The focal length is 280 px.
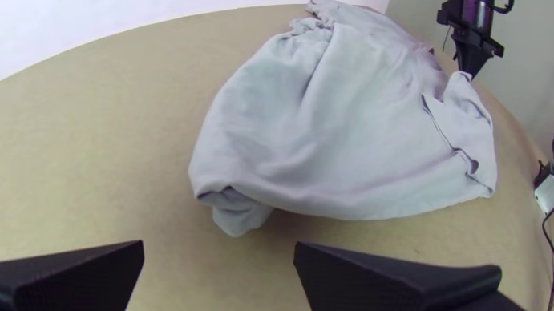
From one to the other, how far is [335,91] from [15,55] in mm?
476

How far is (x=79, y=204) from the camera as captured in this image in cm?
17.7

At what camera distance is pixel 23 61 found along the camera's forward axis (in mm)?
283

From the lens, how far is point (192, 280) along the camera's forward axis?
164 millimetres

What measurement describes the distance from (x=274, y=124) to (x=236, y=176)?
10.4 cm

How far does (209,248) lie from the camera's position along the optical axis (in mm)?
182

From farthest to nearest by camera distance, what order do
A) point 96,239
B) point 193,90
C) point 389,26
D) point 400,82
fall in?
point 389,26
point 400,82
point 193,90
point 96,239

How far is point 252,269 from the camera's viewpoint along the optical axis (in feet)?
0.587

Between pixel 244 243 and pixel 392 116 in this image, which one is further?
pixel 392 116

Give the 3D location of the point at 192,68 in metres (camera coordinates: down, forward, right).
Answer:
(-0.112, 0.327, -0.103)

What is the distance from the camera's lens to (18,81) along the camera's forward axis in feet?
0.871

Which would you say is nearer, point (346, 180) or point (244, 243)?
point (244, 243)

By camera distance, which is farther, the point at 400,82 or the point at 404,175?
the point at 400,82

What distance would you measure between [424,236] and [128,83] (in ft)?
1.175

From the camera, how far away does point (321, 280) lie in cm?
8.8

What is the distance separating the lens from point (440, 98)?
43.2 centimetres

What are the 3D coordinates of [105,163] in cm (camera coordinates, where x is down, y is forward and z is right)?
(0.5, 20.8, -14.8)

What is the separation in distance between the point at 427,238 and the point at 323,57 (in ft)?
0.754

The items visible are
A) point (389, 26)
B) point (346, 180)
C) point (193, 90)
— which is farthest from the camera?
point (389, 26)

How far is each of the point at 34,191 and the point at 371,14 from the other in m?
0.740

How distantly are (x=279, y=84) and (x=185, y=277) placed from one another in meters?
0.209

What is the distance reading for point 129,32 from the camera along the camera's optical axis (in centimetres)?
38.7

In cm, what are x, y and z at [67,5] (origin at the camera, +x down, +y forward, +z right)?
(-24.9, 29.2, -30.5)
